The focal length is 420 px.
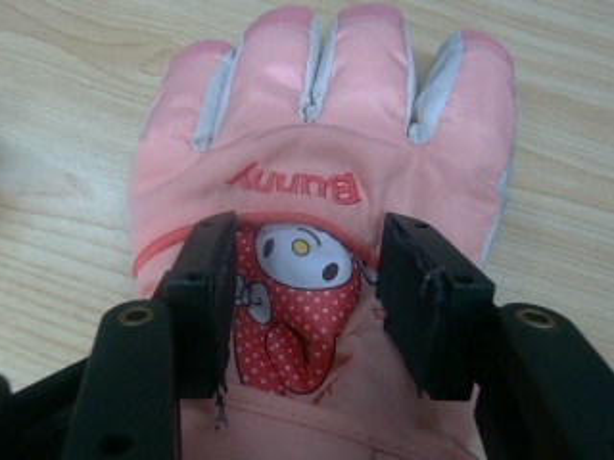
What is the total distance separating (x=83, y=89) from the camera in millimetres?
147

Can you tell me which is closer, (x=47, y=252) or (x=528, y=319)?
(x=528, y=319)

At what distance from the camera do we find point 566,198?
15.6 centimetres

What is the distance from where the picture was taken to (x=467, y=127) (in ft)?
0.393

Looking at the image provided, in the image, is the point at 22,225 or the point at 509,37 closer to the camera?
the point at 22,225

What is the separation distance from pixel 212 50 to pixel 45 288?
8.8 centimetres

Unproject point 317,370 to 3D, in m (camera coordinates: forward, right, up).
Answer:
(0.091, 0.002, -0.031)

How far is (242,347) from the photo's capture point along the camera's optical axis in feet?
0.303

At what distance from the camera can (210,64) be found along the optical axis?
12.0cm

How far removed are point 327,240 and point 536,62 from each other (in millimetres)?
139

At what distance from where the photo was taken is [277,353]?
9.2cm

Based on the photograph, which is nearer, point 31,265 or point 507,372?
point 507,372

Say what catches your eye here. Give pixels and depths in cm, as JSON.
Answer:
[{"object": "pink glove", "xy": [323, 152], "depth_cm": 11.0}, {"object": "wooden bench", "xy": [35, 77], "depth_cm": 14.6}]

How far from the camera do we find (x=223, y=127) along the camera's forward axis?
0.376 feet

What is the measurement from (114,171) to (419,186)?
3.88 inches

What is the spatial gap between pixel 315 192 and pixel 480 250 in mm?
46

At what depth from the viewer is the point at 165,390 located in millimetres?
52

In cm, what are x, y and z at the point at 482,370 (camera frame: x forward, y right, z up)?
(7.4, 3.0, -2.4)
